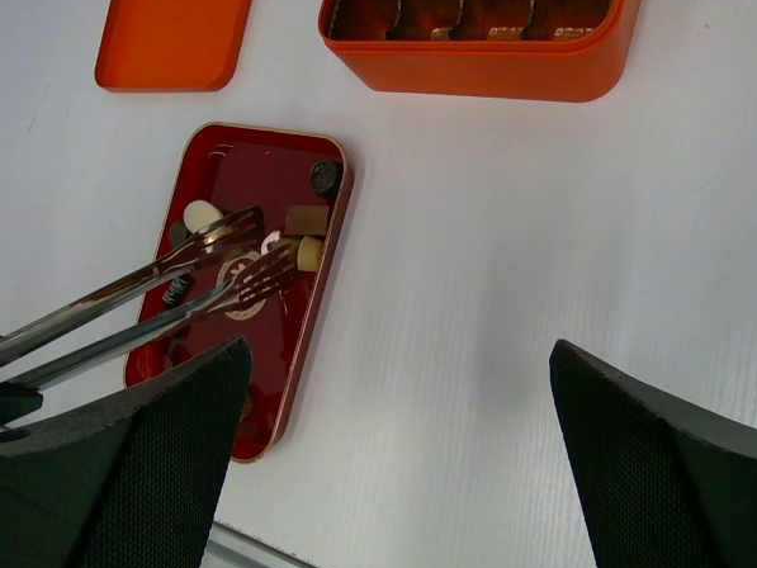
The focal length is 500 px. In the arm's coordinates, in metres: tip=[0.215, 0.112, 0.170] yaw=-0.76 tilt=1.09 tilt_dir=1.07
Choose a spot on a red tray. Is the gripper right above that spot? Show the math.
Red tray: pixel (235, 166)
Spot straight below the gripper: (522, 360)
Error right in the image: about -0.232 m
Error up in the image: about 0.157 m
Image right, in the arm's axes = (cos(yaw), sin(yaw)) = (cos(-0.76), sin(-0.76)) = (0.725, -0.689)
Image up, in the arm's axes = (-sin(yaw), cos(yaw)) = (0.689, 0.725)
Move = error right * image right + error up * image up = -0.232 * (0.725, -0.689) + 0.157 * (0.689, 0.725) = (-0.060, 0.274) m
Goal = tip + move = (0.215, 0.112) + (-0.060, 0.274) = (0.155, 0.386) m
Distance to move = sqrt((-0.060)^2 + 0.274^2) = 0.280 m
Lined up (within 0.02 m)? 0.280 >= 0.02, so no
